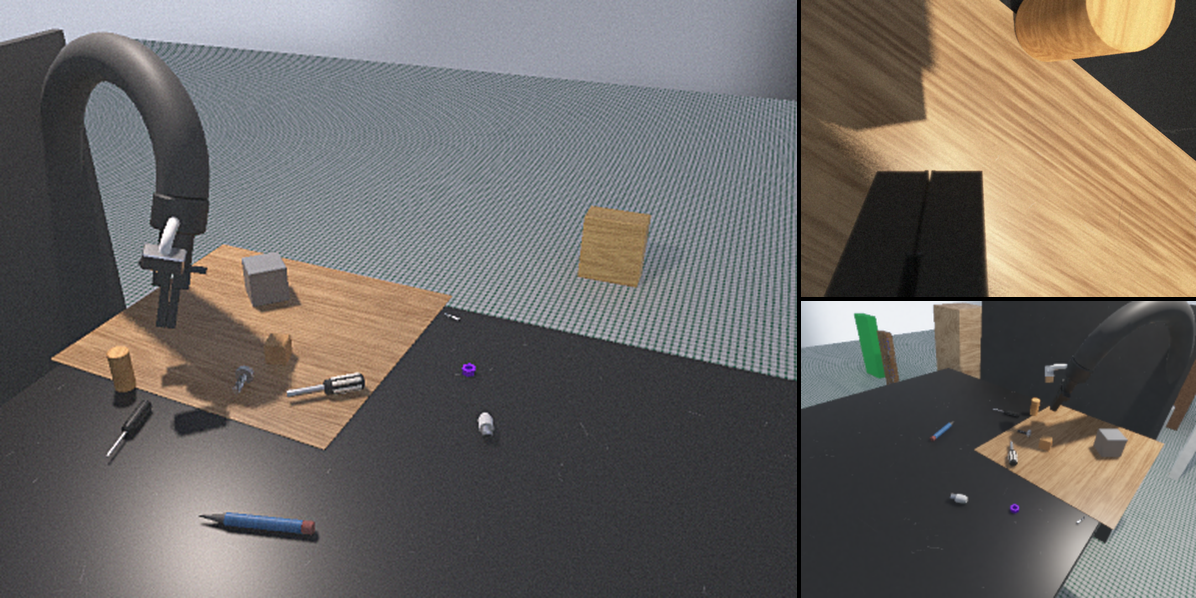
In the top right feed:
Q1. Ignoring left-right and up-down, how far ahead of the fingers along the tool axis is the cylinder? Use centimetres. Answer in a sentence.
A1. Along where the gripper points, the separation between its tips and the cylinder is 2.5 centimeters.

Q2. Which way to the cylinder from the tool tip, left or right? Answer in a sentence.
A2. To reach the cylinder, the hand has to go right.

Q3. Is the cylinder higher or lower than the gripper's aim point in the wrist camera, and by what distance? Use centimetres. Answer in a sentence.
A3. Viewed through the wrist-mounted camera, the cylinder is displaced vertically from the gripper's boresight by 3.9 centimeters up.

